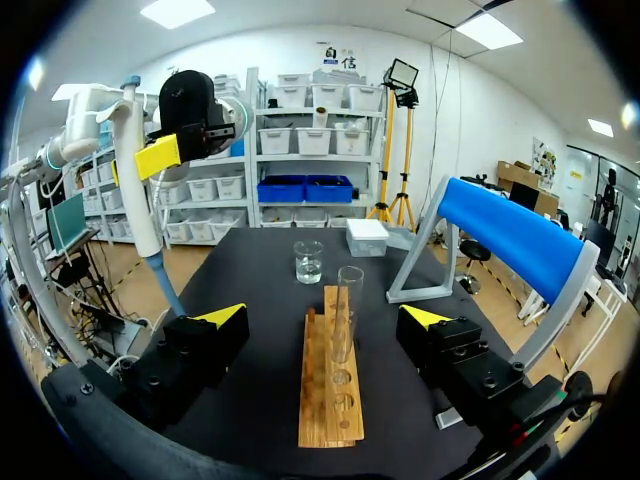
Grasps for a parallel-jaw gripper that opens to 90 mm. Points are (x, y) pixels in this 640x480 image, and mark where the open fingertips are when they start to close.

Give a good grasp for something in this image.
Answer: [[291, 264], [325, 265]]

